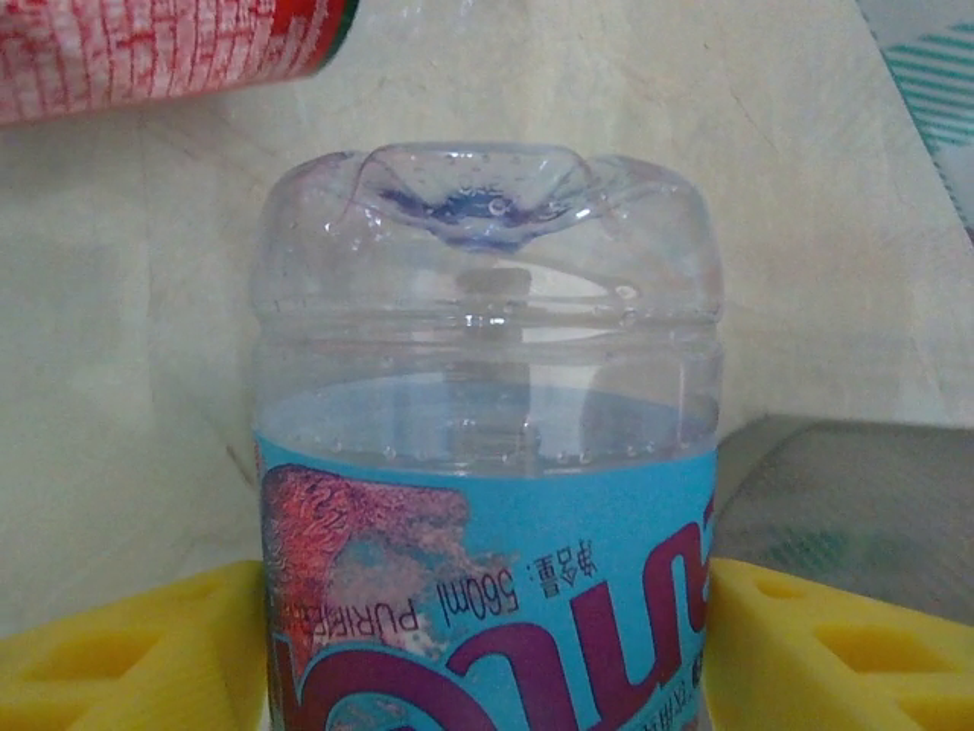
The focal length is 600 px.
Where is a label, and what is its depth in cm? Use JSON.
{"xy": [451, 602], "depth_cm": 6.3}
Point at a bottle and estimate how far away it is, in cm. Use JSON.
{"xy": [489, 366], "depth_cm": 7.2}
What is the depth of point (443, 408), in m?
0.07
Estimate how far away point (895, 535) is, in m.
0.15
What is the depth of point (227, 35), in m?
0.07
